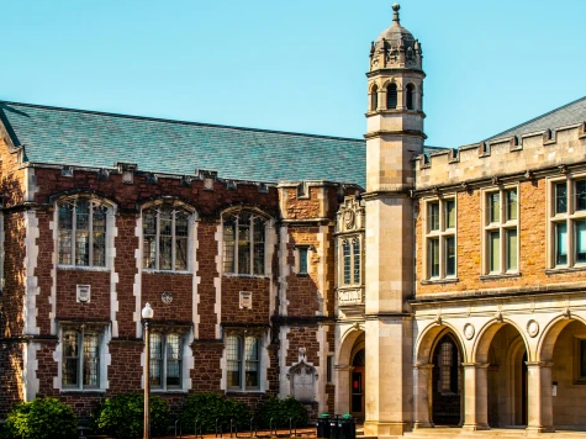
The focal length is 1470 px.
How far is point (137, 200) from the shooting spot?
4358 centimetres

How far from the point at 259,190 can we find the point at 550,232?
474 inches

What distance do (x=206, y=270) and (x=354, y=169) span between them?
301 inches

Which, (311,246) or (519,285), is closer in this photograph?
(519,285)

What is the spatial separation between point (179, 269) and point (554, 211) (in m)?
12.9

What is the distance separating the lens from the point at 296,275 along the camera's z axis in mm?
45729

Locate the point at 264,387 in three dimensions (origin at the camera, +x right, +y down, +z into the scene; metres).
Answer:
(-0.88, 5.20, 45.33)

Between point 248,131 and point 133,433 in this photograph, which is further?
point 248,131

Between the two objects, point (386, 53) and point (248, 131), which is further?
point (248, 131)

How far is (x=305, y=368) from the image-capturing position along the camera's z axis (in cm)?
4547

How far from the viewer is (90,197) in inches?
1682

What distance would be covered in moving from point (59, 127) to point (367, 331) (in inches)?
475

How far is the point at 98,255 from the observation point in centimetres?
4310

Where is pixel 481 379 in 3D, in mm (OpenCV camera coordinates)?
(4949, 4192, 38724)

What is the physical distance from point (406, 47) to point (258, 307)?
9.87 meters

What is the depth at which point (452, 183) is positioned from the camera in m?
39.1

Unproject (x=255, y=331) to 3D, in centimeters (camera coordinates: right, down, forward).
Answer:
(-115, 346, 4550)

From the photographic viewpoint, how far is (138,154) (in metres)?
45.9

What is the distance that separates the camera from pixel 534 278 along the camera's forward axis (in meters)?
36.8

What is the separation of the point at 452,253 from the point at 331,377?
7824mm

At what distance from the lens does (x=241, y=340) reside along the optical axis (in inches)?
1787
